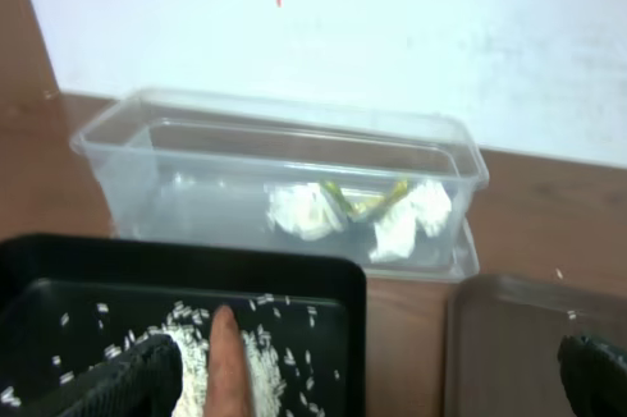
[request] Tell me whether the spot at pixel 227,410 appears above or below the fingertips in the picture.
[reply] below
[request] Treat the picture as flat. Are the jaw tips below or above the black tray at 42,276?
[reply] below
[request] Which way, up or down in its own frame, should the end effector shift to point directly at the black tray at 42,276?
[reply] down
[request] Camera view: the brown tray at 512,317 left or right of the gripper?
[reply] right
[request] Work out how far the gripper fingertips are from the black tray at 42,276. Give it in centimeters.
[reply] 33.6
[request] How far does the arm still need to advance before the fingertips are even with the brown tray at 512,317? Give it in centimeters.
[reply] 19.5
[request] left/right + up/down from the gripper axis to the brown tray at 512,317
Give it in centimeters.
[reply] 11.7 right; 15.9 down
